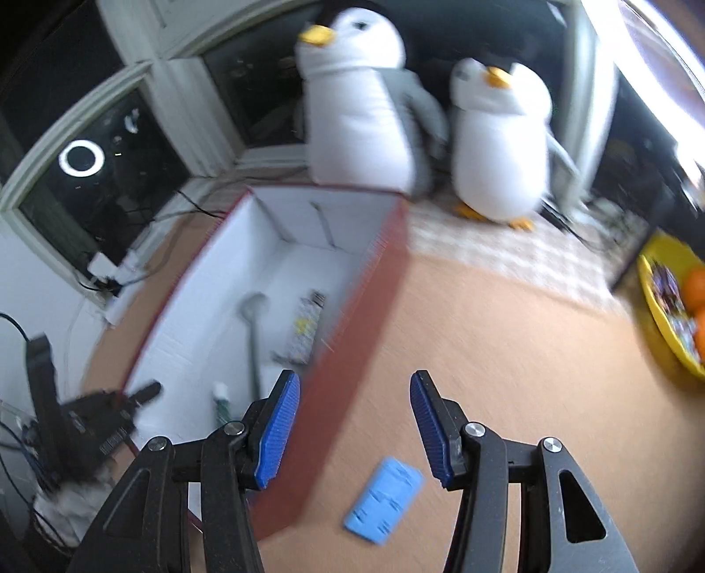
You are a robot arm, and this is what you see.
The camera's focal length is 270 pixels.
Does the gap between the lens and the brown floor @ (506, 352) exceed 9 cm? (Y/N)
Y
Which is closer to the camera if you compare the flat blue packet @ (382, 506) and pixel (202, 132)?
flat blue packet @ (382, 506)
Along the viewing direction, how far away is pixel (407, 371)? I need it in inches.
9.6
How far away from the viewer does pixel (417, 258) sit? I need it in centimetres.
30.6
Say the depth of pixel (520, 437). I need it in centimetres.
18.9
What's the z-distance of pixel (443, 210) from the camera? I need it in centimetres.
33.8
